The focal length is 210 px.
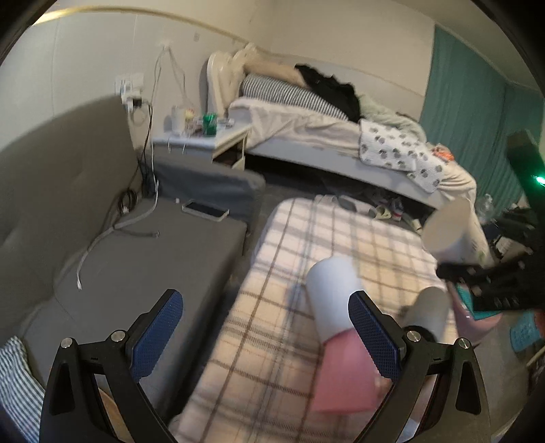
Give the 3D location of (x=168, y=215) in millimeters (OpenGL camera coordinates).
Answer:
(-343, 66, -691)

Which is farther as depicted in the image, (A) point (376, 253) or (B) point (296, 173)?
(B) point (296, 173)

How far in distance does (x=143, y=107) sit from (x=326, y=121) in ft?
3.454

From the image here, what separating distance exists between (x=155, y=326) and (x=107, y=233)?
2.323ft

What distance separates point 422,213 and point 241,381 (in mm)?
1983

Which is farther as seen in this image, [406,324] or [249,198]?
[249,198]

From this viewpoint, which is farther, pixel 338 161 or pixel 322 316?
pixel 338 161

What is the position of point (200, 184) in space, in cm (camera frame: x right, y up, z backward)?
(-23.3, 17.8, -71.8)

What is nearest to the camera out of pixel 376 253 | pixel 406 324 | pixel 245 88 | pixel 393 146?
pixel 406 324

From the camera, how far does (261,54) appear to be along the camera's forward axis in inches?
68.20

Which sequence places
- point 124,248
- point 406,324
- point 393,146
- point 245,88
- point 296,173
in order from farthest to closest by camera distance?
point 296,173, point 245,88, point 393,146, point 124,248, point 406,324

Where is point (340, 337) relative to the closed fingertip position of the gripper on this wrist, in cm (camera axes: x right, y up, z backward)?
(8.0, -7.4, -6.0)

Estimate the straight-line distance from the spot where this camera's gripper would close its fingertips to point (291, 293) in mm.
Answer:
169

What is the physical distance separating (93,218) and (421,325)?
0.851m

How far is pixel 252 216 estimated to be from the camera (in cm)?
73.9

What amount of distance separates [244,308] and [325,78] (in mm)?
1691

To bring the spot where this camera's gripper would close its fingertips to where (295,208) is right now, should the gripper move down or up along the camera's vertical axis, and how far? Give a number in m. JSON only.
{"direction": "up", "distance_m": 0.091}

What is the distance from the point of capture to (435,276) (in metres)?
0.331

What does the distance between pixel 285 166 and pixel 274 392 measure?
5.461 ft

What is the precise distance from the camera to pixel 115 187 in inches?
23.59

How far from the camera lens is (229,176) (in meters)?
0.683

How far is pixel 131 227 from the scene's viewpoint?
0.617 m

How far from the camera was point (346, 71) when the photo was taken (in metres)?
1.833

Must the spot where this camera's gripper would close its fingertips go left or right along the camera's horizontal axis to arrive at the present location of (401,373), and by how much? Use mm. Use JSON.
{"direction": "right", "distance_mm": 45}

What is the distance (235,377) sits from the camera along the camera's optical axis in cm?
19.0

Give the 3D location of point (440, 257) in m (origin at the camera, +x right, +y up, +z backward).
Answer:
(0.161, -0.022, -0.142)

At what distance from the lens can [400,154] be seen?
1070 mm
